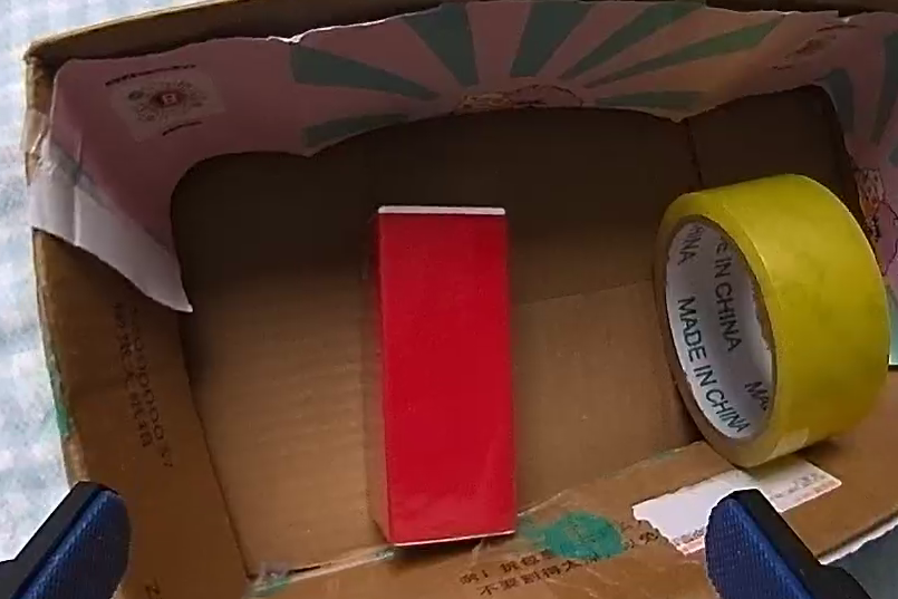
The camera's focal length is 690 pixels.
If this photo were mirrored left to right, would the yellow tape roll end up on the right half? no
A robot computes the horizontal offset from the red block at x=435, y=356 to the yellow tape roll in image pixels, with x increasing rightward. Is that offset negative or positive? positive
